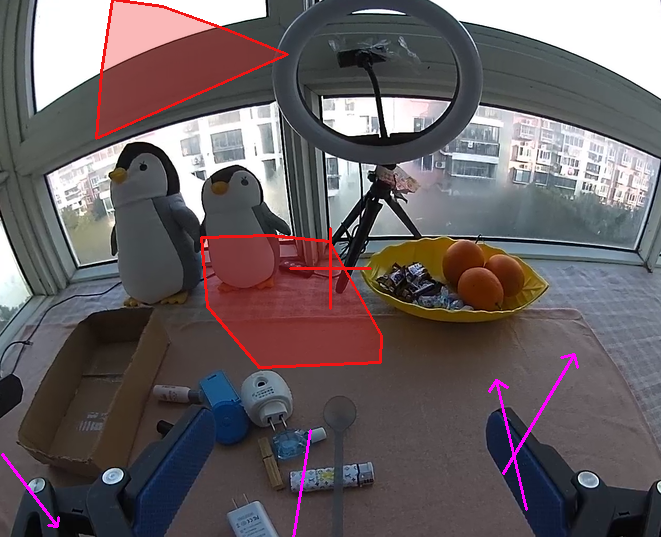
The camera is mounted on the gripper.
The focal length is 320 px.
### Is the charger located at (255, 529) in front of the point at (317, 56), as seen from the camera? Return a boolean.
True

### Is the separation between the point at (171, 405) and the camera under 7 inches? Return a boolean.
False

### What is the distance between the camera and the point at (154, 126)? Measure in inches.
19.8

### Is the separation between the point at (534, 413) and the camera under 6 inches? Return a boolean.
False

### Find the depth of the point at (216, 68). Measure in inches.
16.3

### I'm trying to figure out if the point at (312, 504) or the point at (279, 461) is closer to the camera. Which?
point at (312, 504)

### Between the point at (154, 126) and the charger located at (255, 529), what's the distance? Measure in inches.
25.1

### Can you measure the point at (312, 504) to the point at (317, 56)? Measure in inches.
22.2

